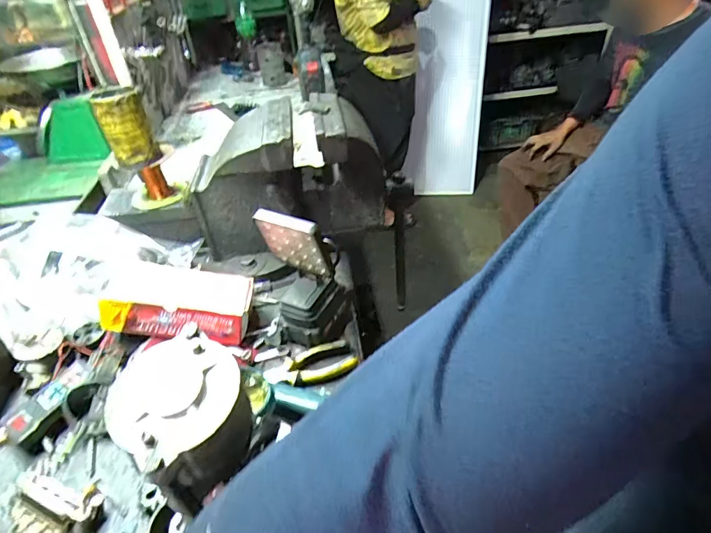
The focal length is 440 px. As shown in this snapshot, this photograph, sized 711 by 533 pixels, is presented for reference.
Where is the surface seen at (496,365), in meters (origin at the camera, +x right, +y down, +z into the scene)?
(0.049, 0.035, 0.156)

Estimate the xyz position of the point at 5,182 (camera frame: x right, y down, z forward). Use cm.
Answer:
(-108.3, -26.0, 136.7)

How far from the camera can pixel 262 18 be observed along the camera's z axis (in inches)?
89.91

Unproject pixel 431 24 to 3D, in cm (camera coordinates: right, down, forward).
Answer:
(36.8, -117.1, 214.6)

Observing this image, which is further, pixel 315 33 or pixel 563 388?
pixel 315 33

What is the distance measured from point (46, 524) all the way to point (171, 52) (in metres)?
1.388

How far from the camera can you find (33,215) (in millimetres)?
1274

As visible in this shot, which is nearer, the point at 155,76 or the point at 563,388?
the point at 563,388

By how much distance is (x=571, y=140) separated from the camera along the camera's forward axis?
5.685 ft

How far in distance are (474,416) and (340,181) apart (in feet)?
2.130

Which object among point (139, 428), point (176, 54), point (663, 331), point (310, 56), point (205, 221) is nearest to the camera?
point (663, 331)

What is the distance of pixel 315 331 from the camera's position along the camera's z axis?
658 mm

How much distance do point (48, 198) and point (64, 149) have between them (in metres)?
0.183

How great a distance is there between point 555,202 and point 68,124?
4.943 ft

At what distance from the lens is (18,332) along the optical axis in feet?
2.325

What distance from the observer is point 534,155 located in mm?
1776

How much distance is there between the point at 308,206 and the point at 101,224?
356 millimetres

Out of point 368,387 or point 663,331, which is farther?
point 368,387

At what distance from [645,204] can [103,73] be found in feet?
3.680

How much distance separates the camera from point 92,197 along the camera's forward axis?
1258mm

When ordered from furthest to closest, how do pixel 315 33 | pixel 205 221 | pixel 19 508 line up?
pixel 315 33
pixel 205 221
pixel 19 508

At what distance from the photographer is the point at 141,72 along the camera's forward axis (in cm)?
107.7

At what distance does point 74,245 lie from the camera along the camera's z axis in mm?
759
